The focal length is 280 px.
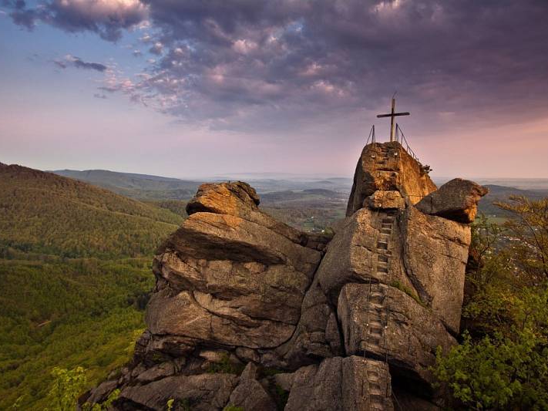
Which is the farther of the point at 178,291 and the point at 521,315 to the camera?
the point at 178,291

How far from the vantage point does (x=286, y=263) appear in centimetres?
2834

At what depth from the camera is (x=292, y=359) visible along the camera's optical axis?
2277cm

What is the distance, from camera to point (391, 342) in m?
16.3

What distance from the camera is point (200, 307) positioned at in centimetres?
2688

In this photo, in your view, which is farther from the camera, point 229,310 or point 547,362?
point 229,310

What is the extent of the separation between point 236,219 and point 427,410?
2060cm

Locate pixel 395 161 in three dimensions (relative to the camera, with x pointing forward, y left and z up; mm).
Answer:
(28439, -12122, 4353)

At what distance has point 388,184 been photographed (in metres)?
27.3

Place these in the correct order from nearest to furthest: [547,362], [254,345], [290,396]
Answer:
1. [547,362]
2. [290,396]
3. [254,345]

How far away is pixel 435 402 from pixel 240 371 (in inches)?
587

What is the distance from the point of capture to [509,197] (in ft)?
78.9

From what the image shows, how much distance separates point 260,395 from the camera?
19.4 meters

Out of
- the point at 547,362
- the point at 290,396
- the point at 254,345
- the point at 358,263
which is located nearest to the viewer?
the point at 547,362

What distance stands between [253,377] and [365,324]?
33.7ft

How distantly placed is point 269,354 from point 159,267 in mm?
14191

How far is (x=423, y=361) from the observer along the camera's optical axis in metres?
16.1

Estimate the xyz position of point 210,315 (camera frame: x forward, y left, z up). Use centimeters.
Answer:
(2656, 588, -1031)

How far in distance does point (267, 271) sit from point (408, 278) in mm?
12712

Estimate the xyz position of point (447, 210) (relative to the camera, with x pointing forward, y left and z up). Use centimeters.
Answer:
(2284, -1397, -47)

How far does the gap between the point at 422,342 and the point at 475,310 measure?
16.8ft

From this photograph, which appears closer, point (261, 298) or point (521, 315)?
point (521, 315)

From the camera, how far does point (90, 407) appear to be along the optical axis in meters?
23.0
